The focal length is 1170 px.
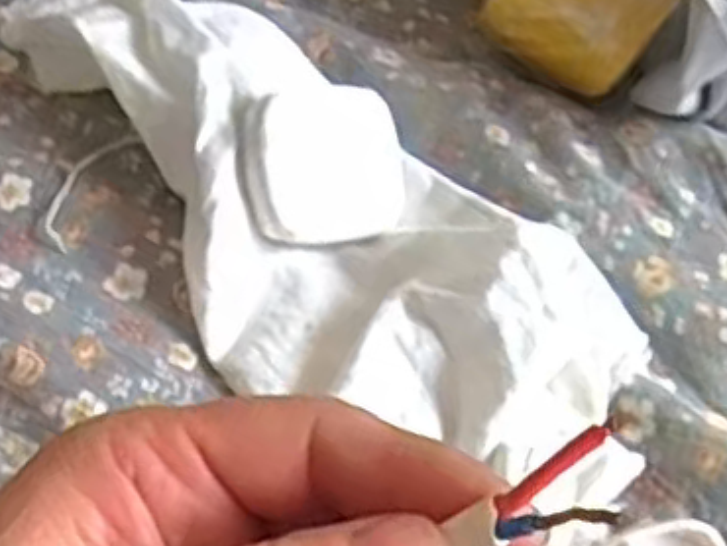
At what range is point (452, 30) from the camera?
0.429 m

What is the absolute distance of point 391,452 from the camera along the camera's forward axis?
0.193 metres

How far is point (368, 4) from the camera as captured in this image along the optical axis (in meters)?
0.423

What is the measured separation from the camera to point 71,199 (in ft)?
1.162

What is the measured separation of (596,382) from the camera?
0.325 metres

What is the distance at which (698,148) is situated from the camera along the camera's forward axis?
38.2 cm

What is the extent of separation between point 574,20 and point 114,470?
0.783 ft

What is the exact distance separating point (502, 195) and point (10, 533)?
0.220m

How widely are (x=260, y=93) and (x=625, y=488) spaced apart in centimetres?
15.3

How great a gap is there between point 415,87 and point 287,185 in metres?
0.069

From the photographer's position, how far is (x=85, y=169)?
1.191 ft

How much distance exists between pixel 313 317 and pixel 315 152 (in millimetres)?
51

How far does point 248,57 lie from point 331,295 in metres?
0.075

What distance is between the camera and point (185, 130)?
0.342m

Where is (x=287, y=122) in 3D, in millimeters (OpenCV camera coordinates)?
(-22, -43, 345)

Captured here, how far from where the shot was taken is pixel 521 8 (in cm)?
38.4

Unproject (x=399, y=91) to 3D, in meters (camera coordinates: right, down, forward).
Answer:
(0.011, -0.058, 0.386)

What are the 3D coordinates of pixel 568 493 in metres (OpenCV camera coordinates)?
(0.054, 0.058, 0.307)

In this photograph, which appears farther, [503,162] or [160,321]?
[503,162]
